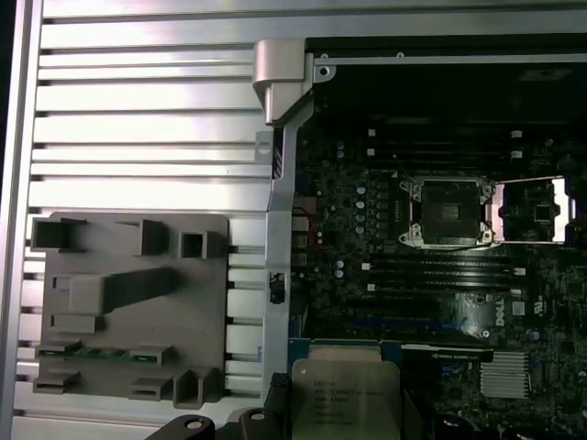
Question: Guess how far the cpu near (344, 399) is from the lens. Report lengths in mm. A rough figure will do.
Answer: 130 mm.

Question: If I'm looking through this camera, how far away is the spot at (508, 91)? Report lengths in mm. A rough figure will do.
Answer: 279 mm.

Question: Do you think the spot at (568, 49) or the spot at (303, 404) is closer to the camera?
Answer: The spot at (303, 404).

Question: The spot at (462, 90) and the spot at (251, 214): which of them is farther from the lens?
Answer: The spot at (251, 214).

